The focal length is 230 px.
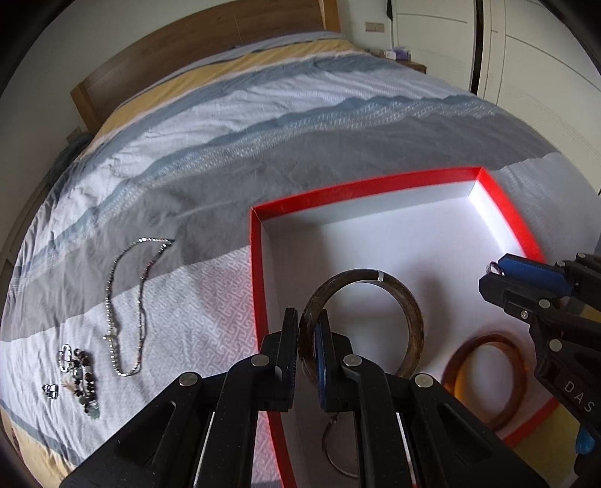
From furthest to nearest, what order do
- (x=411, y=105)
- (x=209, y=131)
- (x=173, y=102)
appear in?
1. (x=173, y=102)
2. (x=209, y=131)
3. (x=411, y=105)

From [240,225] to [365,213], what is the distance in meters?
0.11

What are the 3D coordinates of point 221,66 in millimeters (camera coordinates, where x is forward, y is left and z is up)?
(767, 401, 901)

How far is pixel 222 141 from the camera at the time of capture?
1.048ft

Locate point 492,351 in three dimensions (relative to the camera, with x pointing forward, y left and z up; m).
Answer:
(0.115, -0.133, -0.069)

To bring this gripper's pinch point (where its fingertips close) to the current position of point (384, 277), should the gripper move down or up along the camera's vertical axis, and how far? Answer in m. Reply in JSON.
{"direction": "up", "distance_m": 0.023}

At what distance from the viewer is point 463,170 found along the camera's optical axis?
15.5cm

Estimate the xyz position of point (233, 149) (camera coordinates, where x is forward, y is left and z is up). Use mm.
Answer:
(296, 103, 153)

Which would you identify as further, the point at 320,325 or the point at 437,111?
the point at 437,111

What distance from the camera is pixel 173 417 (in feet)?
0.15

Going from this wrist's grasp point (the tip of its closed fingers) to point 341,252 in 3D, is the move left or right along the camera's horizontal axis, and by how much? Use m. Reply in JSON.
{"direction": "right", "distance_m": 0.027}

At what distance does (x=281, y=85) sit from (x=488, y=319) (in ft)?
2.11

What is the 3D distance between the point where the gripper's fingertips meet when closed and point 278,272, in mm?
51

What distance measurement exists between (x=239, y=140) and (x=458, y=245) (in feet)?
1.05

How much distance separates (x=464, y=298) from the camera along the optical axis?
5.56 inches

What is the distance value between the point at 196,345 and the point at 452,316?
18.7cm

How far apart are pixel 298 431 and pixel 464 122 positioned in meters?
0.47

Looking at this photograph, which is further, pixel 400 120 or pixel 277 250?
pixel 400 120

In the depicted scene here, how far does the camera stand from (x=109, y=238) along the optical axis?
0.24 m

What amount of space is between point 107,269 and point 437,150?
0.43 metres

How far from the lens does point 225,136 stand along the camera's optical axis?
1.093ft

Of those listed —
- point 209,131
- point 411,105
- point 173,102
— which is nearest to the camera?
point 411,105

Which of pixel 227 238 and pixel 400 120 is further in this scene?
pixel 400 120

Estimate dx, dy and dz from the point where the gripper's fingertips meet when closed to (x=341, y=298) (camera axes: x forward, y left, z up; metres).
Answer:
(0.027, -0.025, 0.006)

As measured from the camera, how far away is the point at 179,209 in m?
0.23

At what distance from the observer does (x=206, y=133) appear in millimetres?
355

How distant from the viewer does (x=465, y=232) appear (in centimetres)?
16.7
